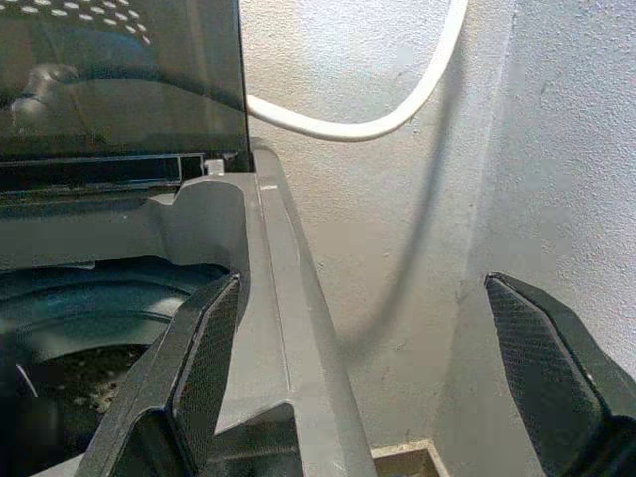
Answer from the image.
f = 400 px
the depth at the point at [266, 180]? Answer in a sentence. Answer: The z-distance from the camera to the point at [266, 180] is 12.3 inches.
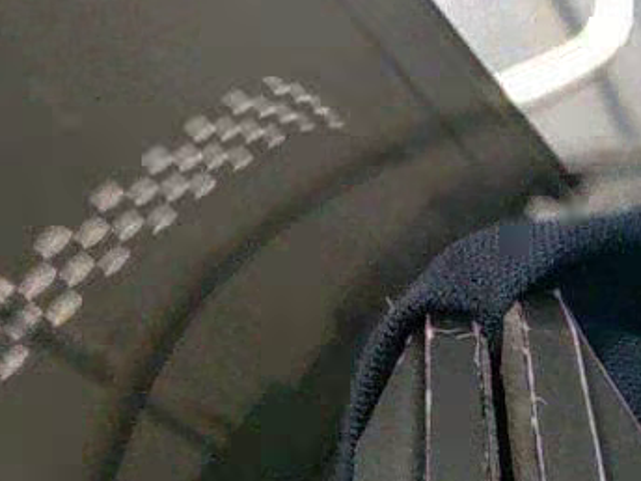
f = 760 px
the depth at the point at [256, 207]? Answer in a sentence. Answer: The z-distance from the camera to the point at [256, 207] is 12.9 inches.
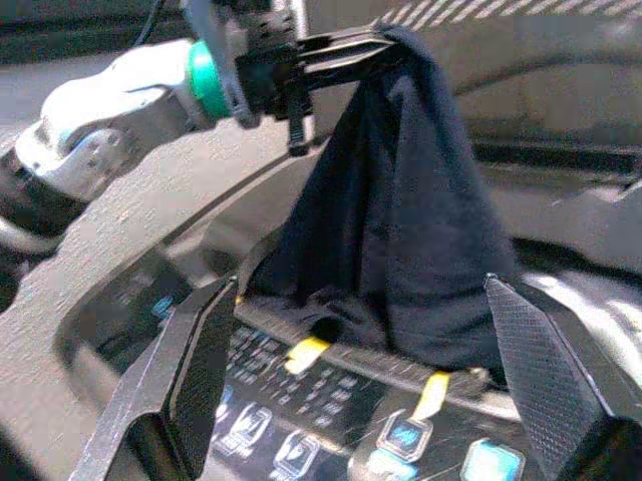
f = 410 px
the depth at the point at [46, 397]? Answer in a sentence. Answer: The z-distance from the camera to the point at [46, 397] is 19.0 inches.
